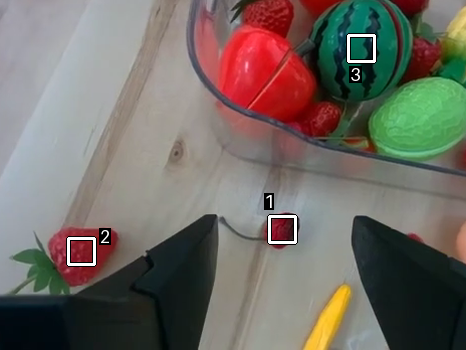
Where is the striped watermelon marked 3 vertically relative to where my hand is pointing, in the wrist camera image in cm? Relative to where the jaws point in the wrist view, the striped watermelon marked 3 is 5.8 cm up.
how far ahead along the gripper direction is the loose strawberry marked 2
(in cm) For the fingertips to be even with the loose strawberry marked 2, the arm must advance 4.7 cm.
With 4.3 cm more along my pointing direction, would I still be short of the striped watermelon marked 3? Yes
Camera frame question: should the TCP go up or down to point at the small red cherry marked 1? For pointing at the small red cherry marked 1, the required shift in the wrist image is down.
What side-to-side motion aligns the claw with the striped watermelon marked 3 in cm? The side-to-side move that centers the gripper on the striped watermelon marked 3 is 4.6 cm right.
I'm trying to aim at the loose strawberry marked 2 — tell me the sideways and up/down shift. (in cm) To center the loose strawberry marked 2 on the tool axis, the gripper moves 10.2 cm left and 4.1 cm down.
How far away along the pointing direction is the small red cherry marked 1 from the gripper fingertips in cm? The small red cherry marked 1 lies ahead of the gripper tips, along the gripper axis, by 7.6 cm.
